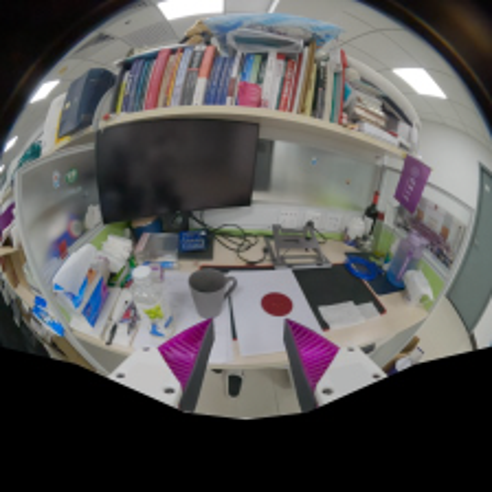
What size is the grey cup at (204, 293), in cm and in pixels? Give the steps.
True span ≈ 10.4 cm
Edge pixels: (196, 308), (219, 270)
Span in the image = sqrt((219 - 196)^2 + (308 - 270)^2) = 44 px
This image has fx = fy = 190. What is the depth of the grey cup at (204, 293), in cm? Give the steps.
Distance = focal length * true span / span in the image = 190 * 10.4 / 44 = 44.9 cm
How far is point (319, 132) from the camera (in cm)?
56.6
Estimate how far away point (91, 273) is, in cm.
35.0
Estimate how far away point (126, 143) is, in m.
0.43
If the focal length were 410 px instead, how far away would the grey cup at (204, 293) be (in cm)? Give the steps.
Distance = focal length * true span / span in the image = 410 * 10.4 / 44 = 96.9 cm
